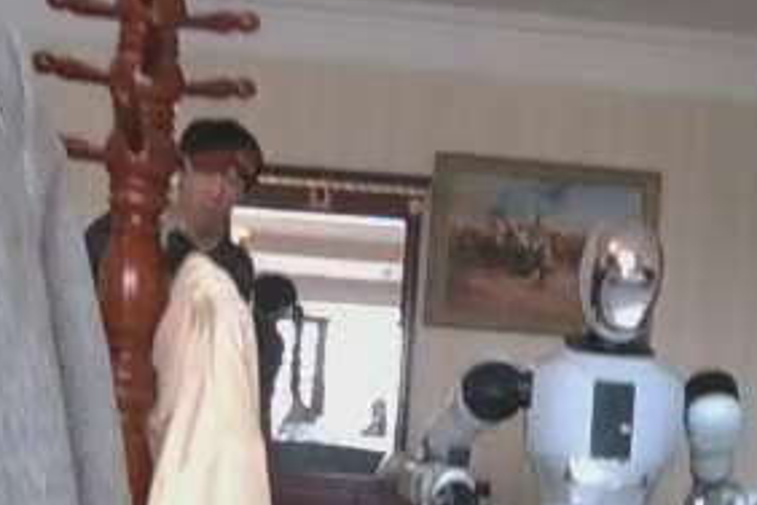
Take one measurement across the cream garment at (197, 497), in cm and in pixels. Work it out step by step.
True size ≈ 12.6 cm
Edge pixels: (149, 503), (266, 489)
Size in pixels = √((266 - 149)² + (503 - 489)²) = 118 px
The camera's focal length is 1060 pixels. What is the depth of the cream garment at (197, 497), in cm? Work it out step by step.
Depth = focal length × true size / size in pixels = 1060 × 12.6 / 118 = 113.2 cm
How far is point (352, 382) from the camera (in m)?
3.644
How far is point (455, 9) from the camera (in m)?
3.706
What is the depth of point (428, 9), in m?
3.716
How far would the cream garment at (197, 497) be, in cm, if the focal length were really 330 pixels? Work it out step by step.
Depth = focal length × true size / size in pixels = 330 × 12.6 / 118 = 35.2 cm
